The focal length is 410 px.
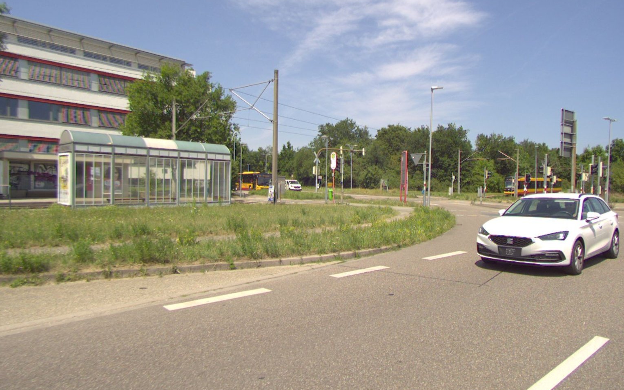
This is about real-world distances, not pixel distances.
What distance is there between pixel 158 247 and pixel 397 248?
5770 millimetres

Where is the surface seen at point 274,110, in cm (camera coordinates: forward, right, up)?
(2272, -211, 455)

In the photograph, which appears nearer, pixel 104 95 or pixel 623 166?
pixel 104 95

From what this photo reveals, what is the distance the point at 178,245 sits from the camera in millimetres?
7715

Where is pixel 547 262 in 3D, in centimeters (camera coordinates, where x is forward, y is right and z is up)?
(713, 415, -114)

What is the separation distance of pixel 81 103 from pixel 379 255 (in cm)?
3652

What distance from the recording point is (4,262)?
613 centimetres

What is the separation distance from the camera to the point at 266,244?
8157mm

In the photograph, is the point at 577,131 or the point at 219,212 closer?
the point at 219,212

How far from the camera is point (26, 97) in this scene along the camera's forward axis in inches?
1329

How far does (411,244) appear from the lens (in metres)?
11.2

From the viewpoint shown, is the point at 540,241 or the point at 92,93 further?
the point at 92,93

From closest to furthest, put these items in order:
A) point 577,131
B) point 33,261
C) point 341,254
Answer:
point 33,261 → point 341,254 → point 577,131

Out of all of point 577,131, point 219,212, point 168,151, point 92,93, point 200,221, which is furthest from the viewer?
point 92,93

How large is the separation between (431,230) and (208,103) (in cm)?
2311

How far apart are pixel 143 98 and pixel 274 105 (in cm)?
1585

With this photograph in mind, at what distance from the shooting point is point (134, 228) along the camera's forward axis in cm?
979

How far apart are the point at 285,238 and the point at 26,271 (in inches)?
209

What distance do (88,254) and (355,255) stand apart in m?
5.34

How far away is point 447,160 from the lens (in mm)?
78380

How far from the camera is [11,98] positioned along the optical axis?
109 feet

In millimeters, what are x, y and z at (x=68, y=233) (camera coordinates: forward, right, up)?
(8791, -5257, -810)

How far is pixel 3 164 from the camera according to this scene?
2325cm
